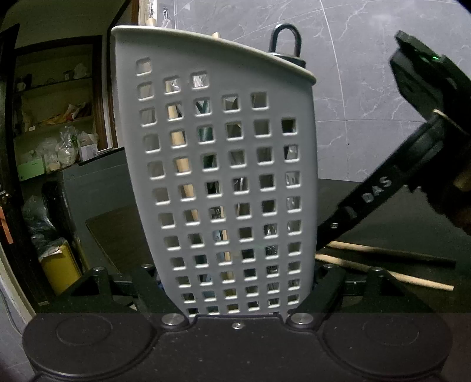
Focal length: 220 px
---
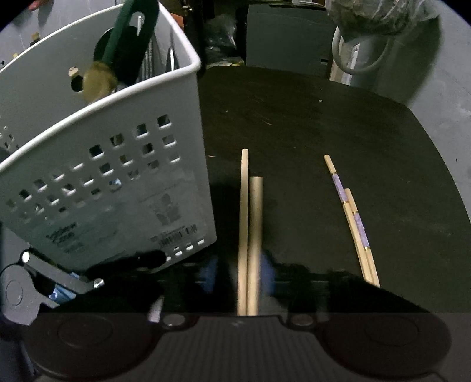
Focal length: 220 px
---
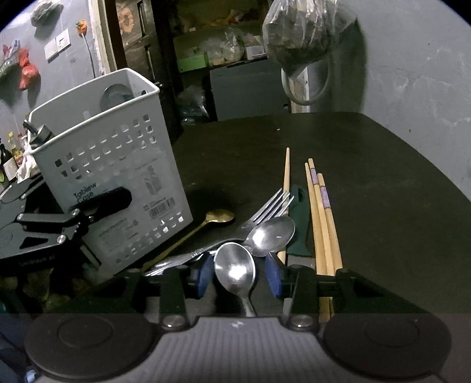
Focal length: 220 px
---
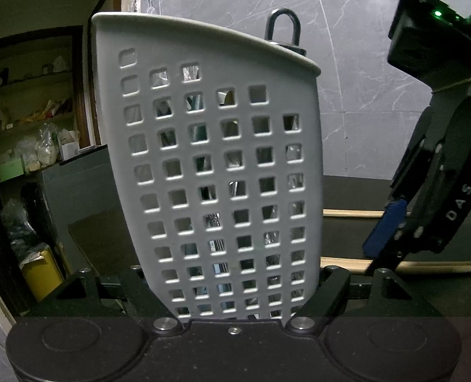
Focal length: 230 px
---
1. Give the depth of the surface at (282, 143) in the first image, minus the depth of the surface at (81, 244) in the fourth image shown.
-21.3 cm
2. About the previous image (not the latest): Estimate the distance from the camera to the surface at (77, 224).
about 12.2 cm
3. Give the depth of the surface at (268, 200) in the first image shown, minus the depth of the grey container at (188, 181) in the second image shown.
-2.4 cm
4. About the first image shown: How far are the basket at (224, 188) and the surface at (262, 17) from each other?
about 65.1 cm
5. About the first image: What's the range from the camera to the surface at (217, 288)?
about 9.3 cm
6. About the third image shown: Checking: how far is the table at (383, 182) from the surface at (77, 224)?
about 32.3 cm
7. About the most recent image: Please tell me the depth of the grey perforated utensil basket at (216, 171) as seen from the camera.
about 7.1 cm
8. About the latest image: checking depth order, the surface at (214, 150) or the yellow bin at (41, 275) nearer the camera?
the surface at (214, 150)
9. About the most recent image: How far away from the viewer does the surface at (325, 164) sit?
about 51.5 cm
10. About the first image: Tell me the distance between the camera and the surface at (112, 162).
about 96.9 cm
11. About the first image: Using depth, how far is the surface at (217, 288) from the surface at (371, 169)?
about 47.8 cm
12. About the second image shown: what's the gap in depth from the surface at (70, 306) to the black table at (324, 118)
about 24.0 cm
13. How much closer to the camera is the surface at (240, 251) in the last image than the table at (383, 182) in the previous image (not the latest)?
15.7 cm
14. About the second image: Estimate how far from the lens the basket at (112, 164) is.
about 7.3 cm
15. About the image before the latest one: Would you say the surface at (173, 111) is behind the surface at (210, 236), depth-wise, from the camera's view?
yep
